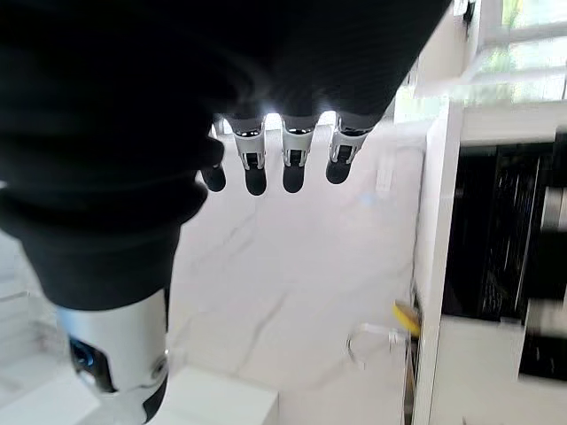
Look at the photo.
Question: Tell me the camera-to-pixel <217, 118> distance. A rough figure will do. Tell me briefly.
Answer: The camera is 66 mm from pixel <217, 118>.

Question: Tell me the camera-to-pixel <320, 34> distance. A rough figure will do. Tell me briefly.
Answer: The camera is 50 mm from pixel <320, 34>.

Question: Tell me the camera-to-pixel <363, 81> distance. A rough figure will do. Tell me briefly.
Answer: The camera is 75 mm from pixel <363, 81>.

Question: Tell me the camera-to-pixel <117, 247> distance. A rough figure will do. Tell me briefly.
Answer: The camera is 53 mm from pixel <117, 247>.

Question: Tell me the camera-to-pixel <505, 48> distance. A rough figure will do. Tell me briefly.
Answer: The camera is 788 mm from pixel <505, 48>.

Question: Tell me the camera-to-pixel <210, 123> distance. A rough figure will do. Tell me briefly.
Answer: The camera is 63 mm from pixel <210, 123>.

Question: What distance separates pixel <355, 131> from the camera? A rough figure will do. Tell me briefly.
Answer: It's 129 mm away.

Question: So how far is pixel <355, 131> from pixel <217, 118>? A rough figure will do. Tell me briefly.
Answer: ~84 mm

